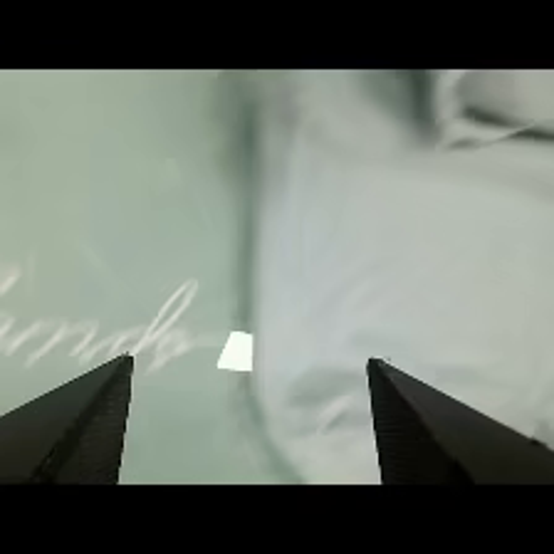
Of point column 515, row 260 and point column 451, row 127, the one in front from the camera's view is point column 451, row 127.
The distance from point column 275, row 419 to point column 347, row 208 is 114mm.
The Euclidean distance from point column 451, row 127 to point column 251, row 223 measures 88mm.
The scene depth at point column 273, row 278 is 247mm.
Between point column 107, row 132 and point column 251, row 223, the one closer to the camera is point column 107, row 132.
Along the camera's viewing axis, point column 347, row 208 is 239mm out.
From the lens, point column 275, row 419 is about 292mm away.
